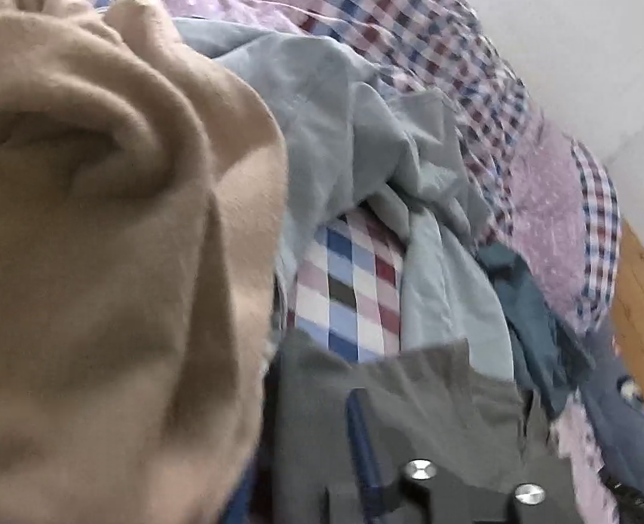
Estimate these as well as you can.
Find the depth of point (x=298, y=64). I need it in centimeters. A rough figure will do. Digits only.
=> 22
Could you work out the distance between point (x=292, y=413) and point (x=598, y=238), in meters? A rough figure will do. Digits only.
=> 0.81
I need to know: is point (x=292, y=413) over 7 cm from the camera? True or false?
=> true
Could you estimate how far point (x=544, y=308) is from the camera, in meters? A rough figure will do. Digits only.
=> 0.42
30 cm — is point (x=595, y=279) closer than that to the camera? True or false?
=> false
